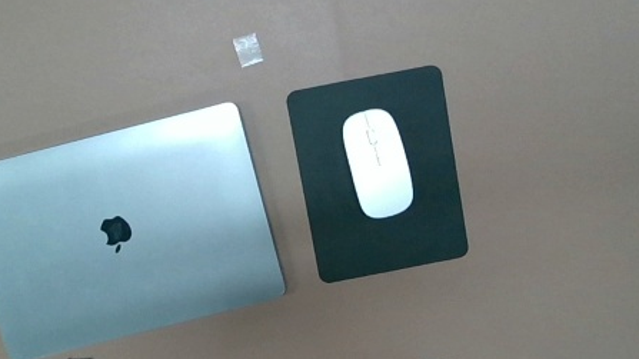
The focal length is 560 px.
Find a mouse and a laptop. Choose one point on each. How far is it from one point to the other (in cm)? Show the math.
Mouse: pixel (380, 165), depth ~ 57.8 cm
Laptop: pixel (117, 230), depth ~ 56.9 cm
Gap in the image plane ~ 28.0 cm
Depth gap = 57.8 - 56.9 = 0.9 cm
Total distance = sqrt(gap in the image plane**2 + depth gap**2) = sqrt(28.0**2 + 0.9**2) = 28.0 cm
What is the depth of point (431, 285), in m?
0.598
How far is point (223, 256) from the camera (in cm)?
57.6
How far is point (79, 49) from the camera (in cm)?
55.9
